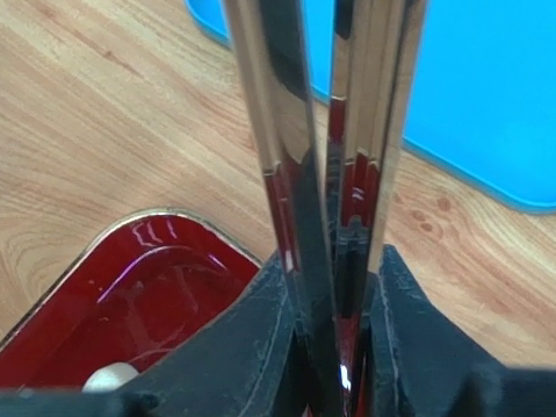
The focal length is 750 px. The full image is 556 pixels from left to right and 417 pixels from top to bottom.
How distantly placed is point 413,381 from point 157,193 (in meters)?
0.225

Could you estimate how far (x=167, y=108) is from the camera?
1.009 ft

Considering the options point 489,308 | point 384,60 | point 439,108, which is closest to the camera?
point 384,60

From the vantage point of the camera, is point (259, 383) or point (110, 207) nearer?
point (259, 383)

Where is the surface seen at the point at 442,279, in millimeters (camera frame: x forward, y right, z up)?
(269, 60, -26)

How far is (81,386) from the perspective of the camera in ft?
0.879

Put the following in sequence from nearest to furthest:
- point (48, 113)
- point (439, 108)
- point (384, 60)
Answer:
point (384, 60) < point (439, 108) < point (48, 113)

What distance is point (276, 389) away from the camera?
0.080m

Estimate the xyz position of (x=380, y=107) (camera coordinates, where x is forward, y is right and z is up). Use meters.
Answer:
(0.085, 0.012, 0.012)

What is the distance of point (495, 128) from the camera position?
285mm

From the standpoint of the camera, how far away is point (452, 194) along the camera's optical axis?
0.921ft

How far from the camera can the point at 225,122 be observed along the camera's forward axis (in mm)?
302

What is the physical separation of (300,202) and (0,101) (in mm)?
264

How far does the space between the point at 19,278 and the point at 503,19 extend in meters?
0.217

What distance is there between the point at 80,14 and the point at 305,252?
0.269 metres

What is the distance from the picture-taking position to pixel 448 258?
0.272m

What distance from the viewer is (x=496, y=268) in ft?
0.881

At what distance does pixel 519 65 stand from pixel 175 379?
248 mm

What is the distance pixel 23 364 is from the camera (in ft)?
0.870

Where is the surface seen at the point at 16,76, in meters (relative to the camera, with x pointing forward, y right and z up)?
(0.321, -0.109, 0.056)

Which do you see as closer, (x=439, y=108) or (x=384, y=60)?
(x=384, y=60)

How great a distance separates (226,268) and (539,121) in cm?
13.2

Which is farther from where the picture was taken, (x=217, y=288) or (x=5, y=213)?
(x=5, y=213)
